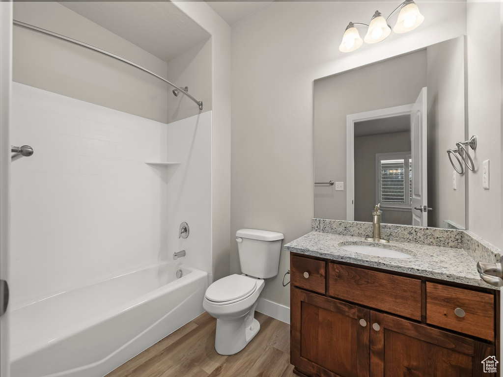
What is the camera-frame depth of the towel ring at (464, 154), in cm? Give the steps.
Edges: (465, 142), (472, 172)
Physical span across the line of sight ≈ 16.2 cm
Span in pixels = √((472 − 465)² + (172 − 142)²) = 31 px
Focal length ≈ 230 px
Distance = focal length × physical span / span in pixels = 230 × 16.2 / 31 = 120.2 cm
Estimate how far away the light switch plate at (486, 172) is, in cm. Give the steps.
Edges: (486, 160), (485, 189)
Physical span across the line of sight ≈ 13.2 cm
Span in pixels = √((486 − 485)² + (189 − 160)²) = 29 px
Distance = focal length × physical span / span in pixels = 230 × 13.2 / 29 = 104.7 cm
